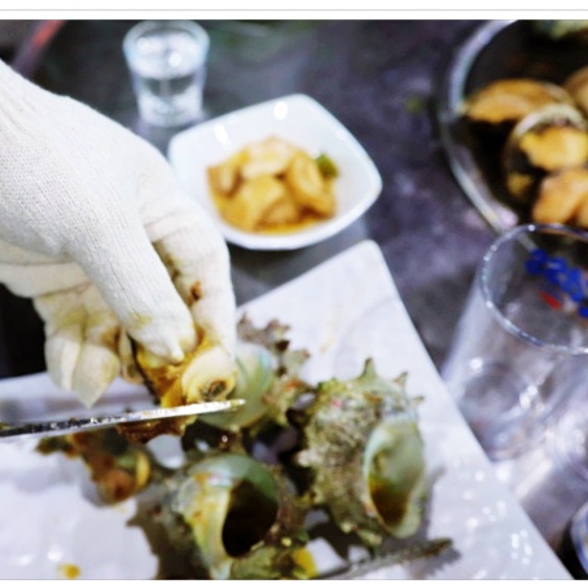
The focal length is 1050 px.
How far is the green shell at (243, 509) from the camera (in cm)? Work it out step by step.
Endpoints: (154, 518), (303, 518)
Actual size ≈ 5.8 cm
Size in pixels = 303 - 154 = 149 px
Distance = focal length * actual size / size in pixels = 1050 * 5.8 / 149 = 40.9 cm
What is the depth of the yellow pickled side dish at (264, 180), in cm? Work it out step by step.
Endpoints: (206, 176), (337, 176)
Actual size ≈ 6.5 cm
Size in pixels = 337 - 206 = 131 px
Distance = focal length * actual size / size in pixels = 1050 * 6.5 / 131 = 52.1 cm
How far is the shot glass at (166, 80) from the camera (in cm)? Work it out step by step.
Endpoints: (165, 19), (165, 128)
Actual size ≈ 5.9 cm
Size in pixels = 128 - 19 = 109 px
Distance = focal length * actual size / size in pixels = 1050 * 5.9 / 109 = 56.8 cm
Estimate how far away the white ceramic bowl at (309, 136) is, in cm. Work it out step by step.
Endpoints: (206, 211), (350, 133)
Actual size ≈ 8.4 cm
Size in pixels = sqrt((350 - 206)^2 + (211 - 133)^2) = 164 px
Distance = focal length * actual size / size in pixels = 1050 * 8.4 / 164 = 53.8 cm
